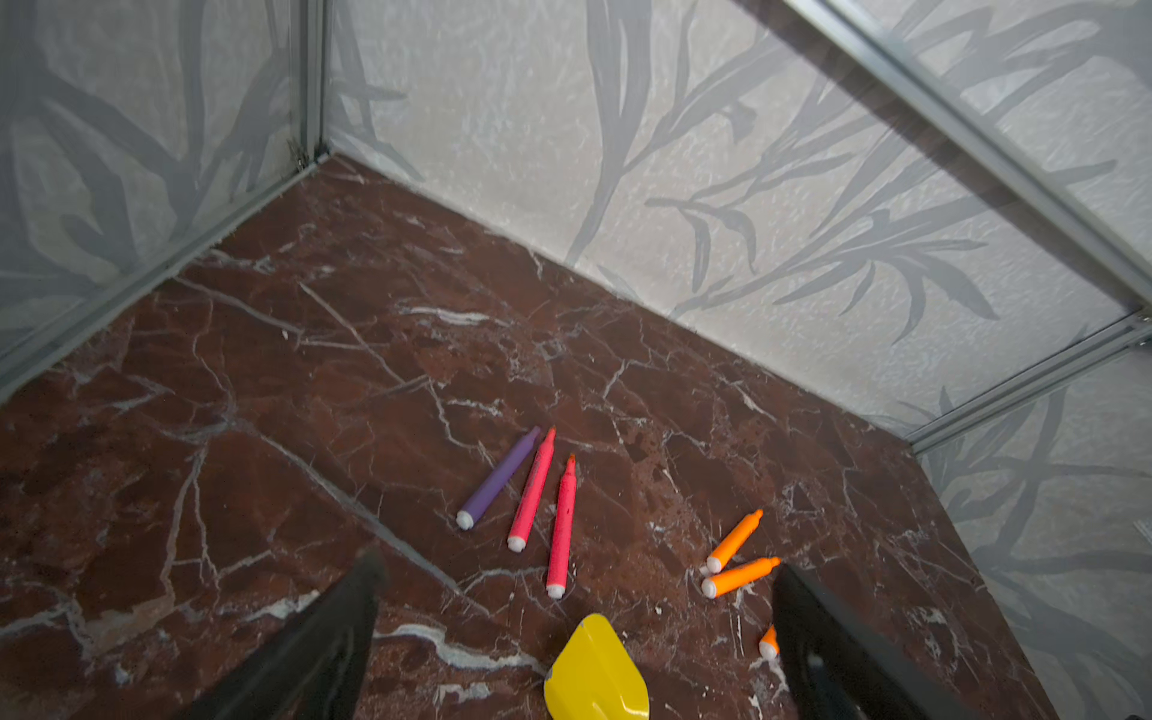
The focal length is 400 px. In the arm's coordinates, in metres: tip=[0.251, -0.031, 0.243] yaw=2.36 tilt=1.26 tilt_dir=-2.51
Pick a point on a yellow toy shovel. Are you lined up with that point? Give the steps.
Yellow toy shovel: pixel (596, 672)
Going straight down, the gripper lands at: (394, 704)
Gap right in the image ~ 0.132 m
Gap up in the image ~ 0.019 m
Image right, in the arm's axes = (cos(yaw), sin(yaw)) = (cos(2.36), sin(2.36)) = (-0.710, 0.704)
Image up, in the arm's axes = (-sin(yaw), cos(yaw)) = (-0.704, -0.710)
Move = gap right * image right + gap up * image up = 0.132 * (-0.710, 0.704) + 0.019 * (-0.704, -0.710) = (-0.107, 0.079) m
New position = tip + move = (0.251, -0.031) + (-0.107, 0.079) = (0.144, 0.048) m
Length of the move = sqrt((-0.107)**2 + 0.079**2) = 0.133 m
Lined up (within 0.02 m)? 0.133 >= 0.02, so no
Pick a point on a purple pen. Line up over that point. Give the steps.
Purple pen: pixel (498, 480)
Going straight down, the gripper lands at: (394, 704)
Gap right in the image ~ 0.044 m
Gap up in the image ~ 0.142 m
Image right, in the arm's axes = (cos(yaw), sin(yaw)) = (cos(2.36), sin(2.36)) = (-0.710, 0.704)
Image up, in the arm's axes = (-sin(yaw), cos(yaw)) = (-0.704, -0.710)
Move = gap right * image right + gap up * image up = 0.044 * (-0.710, 0.704) + 0.142 * (-0.704, -0.710) = (-0.131, -0.070) m
New position = tip + move = (0.251, -0.031) + (-0.131, -0.070) = (0.120, -0.101) m
Length of the move = sqrt((-0.131)**2 + (-0.070)**2) = 0.149 m
Lined up before the move (within 0.02 m)? 0.149 >= 0.02, so no
